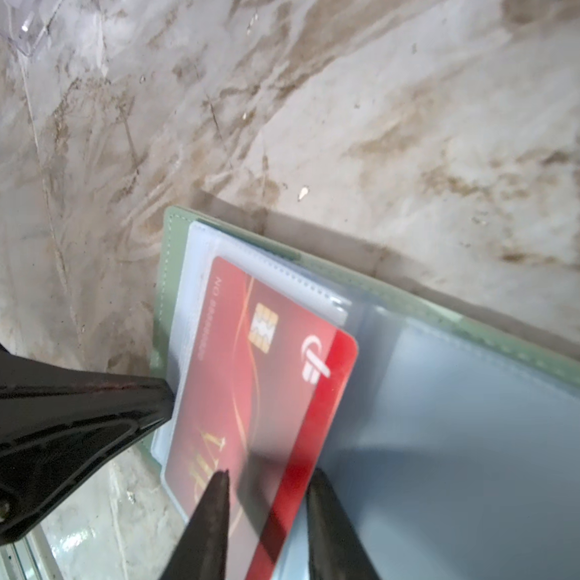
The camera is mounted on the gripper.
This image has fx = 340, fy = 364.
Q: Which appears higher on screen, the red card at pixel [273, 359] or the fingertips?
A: The red card at pixel [273, 359] is higher in the camera image.
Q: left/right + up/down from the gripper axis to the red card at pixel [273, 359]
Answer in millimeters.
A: You'd move 3 mm to the right and 34 mm up.
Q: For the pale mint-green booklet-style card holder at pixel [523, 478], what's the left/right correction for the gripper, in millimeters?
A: That's 50 mm to the right.
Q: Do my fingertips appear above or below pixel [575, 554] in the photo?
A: In the photo, the fingertips are above pixel [575, 554].
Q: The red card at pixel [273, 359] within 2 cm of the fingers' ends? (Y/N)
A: N.
